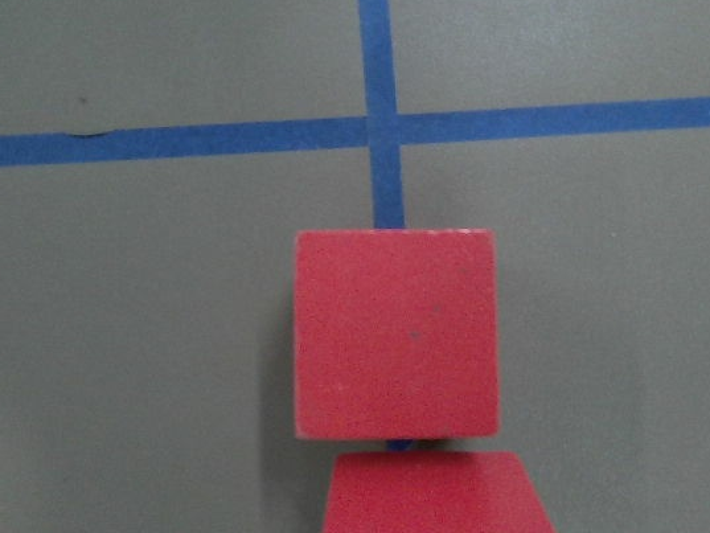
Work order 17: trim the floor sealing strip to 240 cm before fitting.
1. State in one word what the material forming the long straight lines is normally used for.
Sticking
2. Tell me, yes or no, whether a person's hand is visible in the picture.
No, none is visible.
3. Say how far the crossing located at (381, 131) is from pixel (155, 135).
about 74 mm
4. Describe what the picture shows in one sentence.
A red block sits on a grey surface marked with crossing strips of blue tape, with another red flat-topped shape partly visible at the bottom edge.
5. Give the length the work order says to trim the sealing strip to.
240 cm
